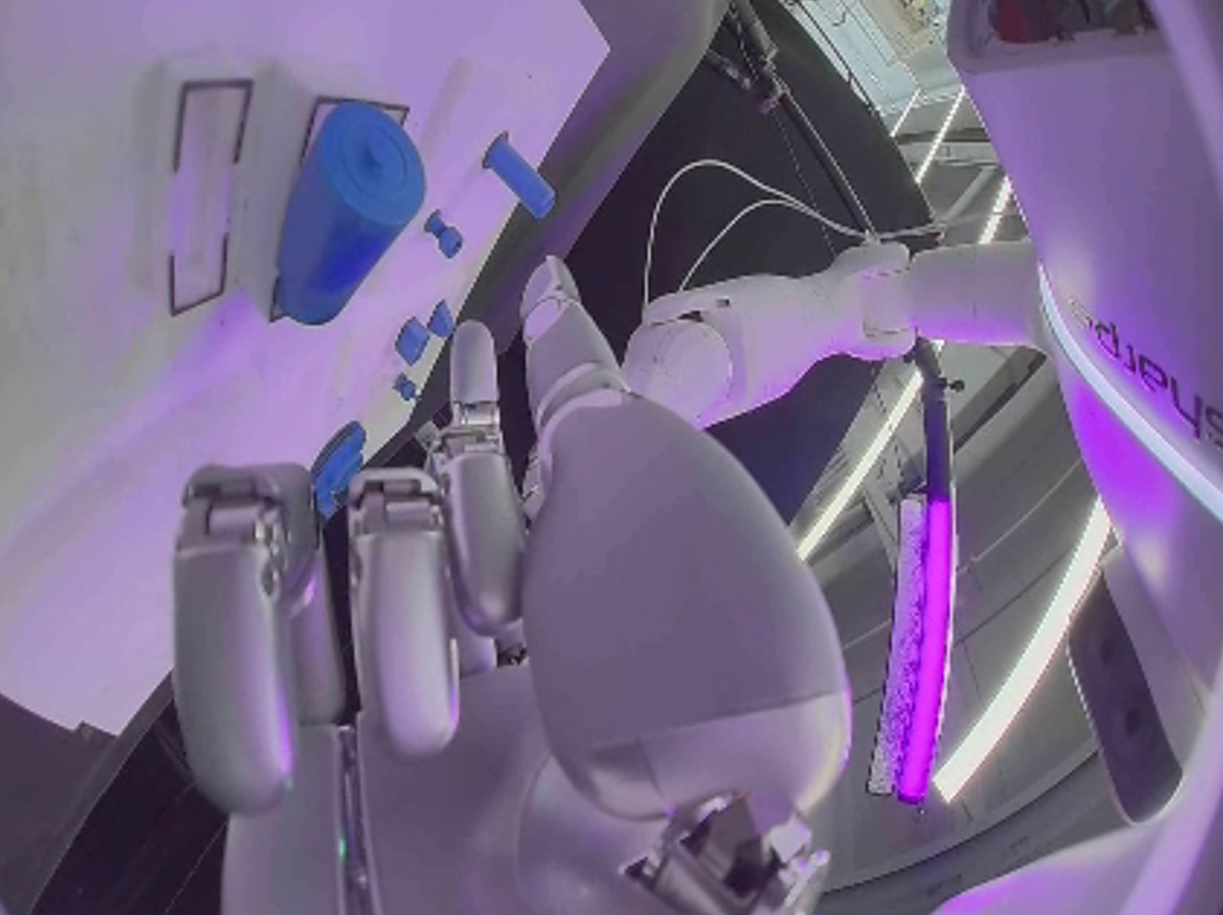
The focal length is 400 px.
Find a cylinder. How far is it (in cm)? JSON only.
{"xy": [361, 181], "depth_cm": 9.4}
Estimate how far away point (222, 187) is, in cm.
7.6
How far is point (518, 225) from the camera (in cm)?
36.8
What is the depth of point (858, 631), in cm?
250.3
